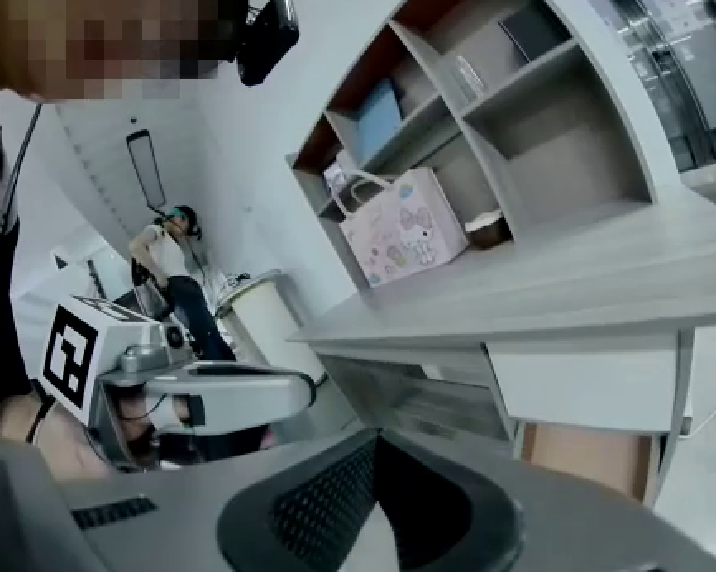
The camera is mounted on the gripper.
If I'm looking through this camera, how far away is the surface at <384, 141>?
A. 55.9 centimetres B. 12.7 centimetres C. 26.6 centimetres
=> A
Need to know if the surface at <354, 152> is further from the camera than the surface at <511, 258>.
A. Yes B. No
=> A
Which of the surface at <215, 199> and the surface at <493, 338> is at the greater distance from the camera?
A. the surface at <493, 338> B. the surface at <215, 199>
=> B
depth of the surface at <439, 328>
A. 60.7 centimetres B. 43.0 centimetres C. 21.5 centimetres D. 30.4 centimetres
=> D
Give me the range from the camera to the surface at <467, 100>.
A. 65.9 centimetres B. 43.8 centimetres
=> B
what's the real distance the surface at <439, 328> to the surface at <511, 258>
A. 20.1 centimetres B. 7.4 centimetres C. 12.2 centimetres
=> A
